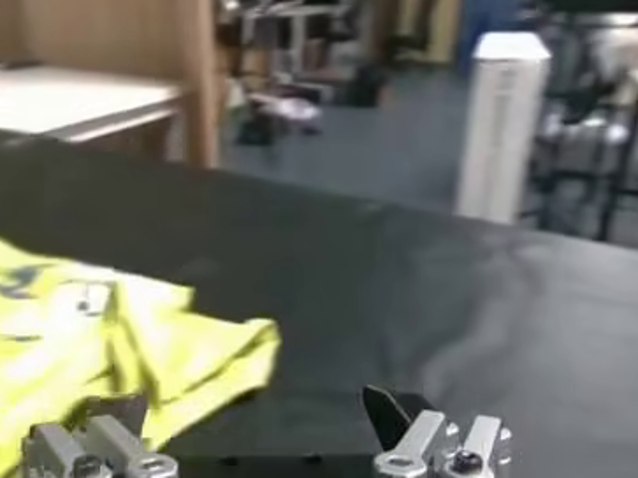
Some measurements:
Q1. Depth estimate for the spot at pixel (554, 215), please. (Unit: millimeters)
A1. 2923mm

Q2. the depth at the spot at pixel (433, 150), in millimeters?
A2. 4051mm

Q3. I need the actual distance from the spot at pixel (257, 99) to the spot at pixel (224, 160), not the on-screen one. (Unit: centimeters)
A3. 114.6cm

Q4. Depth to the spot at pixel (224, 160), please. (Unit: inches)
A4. 142.7in

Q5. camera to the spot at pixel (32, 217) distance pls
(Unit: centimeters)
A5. 56.6cm

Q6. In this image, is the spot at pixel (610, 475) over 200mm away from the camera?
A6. Yes

